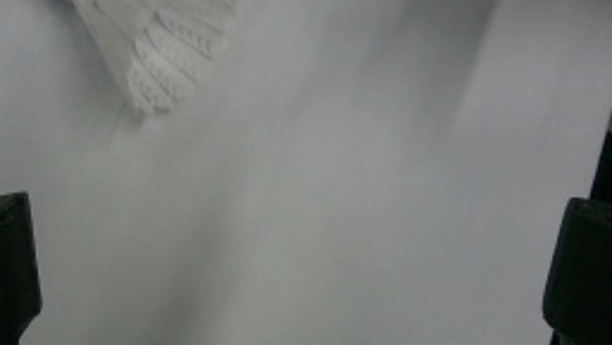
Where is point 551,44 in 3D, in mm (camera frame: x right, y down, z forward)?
(116, -61, 266)

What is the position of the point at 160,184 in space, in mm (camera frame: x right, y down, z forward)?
(-60, 5, 208)

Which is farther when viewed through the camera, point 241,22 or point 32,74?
point 241,22

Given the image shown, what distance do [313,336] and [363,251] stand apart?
0.042 m

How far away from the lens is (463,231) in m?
0.241

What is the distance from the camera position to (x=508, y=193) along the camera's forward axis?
0.249 meters

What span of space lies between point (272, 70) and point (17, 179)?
0.115m

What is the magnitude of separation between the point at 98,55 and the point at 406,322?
17.3 cm

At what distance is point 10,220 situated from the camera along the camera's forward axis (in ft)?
0.248

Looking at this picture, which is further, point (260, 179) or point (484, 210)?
point (484, 210)

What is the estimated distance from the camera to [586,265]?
8.4cm

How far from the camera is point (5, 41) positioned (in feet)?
0.650

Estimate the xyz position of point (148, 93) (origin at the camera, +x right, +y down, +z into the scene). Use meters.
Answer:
(-0.064, -0.032, 0.204)

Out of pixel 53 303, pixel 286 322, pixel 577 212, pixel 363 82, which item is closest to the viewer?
pixel 577 212

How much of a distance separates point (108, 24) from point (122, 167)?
56 mm

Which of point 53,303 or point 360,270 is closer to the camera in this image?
point 53,303

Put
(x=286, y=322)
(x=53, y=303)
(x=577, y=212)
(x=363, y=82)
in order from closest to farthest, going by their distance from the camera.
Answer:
(x=577, y=212), (x=53, y=303), (x=286, y=322), (x=363, y=82)

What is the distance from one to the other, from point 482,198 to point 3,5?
22.2 cm

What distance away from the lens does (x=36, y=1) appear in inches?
8.03

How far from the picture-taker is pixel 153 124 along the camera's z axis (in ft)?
0.689

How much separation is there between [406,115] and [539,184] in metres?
0.072

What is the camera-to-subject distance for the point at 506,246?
24.5cm

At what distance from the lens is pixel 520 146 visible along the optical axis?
0.834ft
